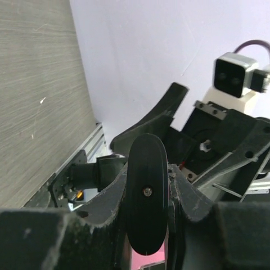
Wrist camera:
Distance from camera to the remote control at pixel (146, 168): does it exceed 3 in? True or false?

True

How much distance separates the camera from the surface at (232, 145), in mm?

249

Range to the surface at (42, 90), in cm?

52.9

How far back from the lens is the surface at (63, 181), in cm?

56.2

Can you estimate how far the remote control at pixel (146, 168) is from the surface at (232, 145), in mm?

183

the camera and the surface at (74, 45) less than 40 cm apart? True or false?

False

